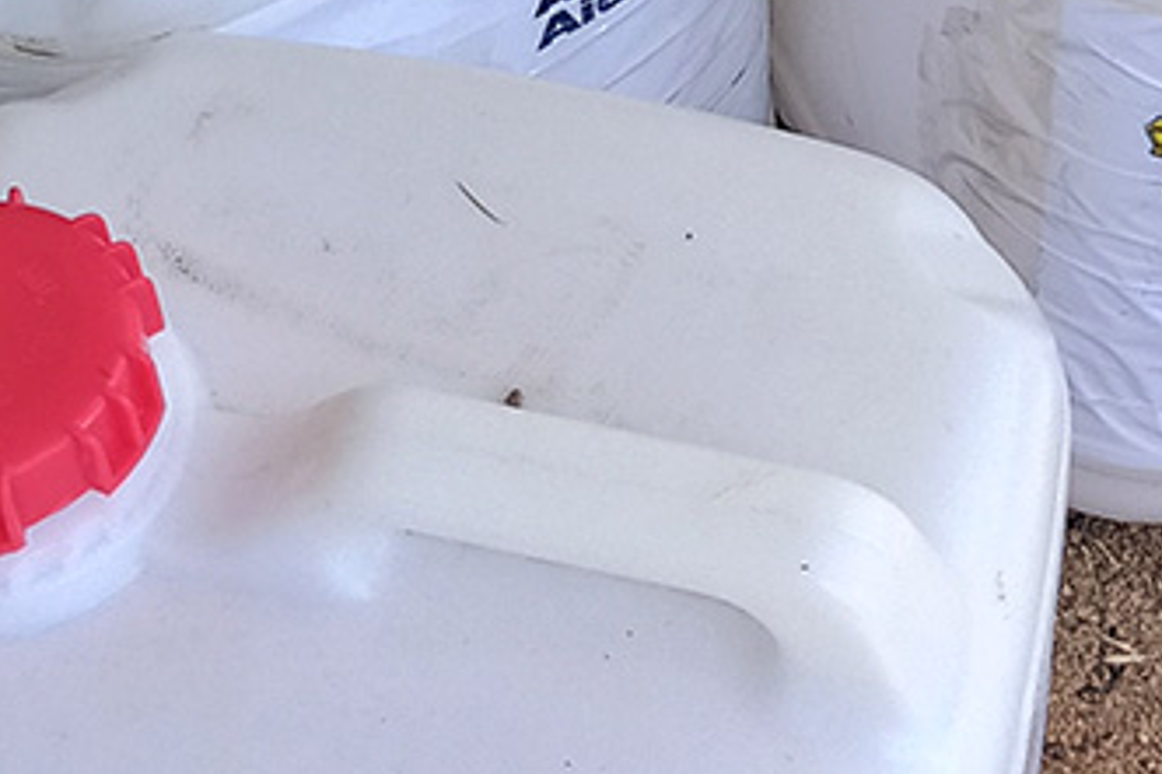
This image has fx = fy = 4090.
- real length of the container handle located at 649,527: 12 cm.
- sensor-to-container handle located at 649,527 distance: 76 cm.
